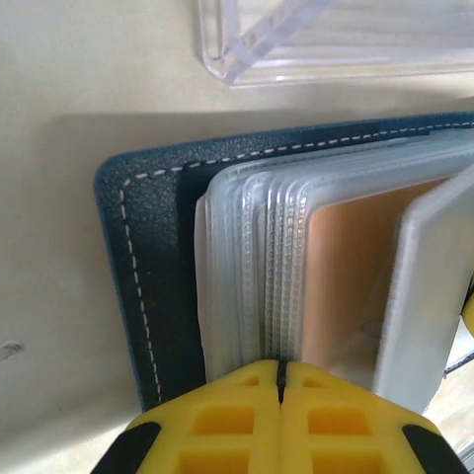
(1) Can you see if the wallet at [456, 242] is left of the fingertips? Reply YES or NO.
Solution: NO.
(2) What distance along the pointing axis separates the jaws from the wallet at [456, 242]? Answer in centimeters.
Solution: About 1.1 centimeters.
